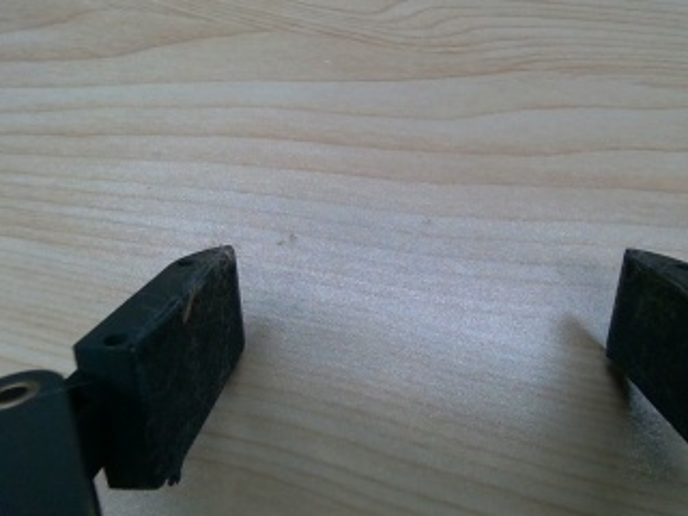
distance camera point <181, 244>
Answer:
12 cm.
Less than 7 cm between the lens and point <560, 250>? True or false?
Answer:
False.
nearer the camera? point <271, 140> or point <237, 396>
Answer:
Point <237, 396>.
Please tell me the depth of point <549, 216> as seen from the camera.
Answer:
12 cm.
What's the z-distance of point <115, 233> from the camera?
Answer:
12 cm.
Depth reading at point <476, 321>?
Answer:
11 cm.
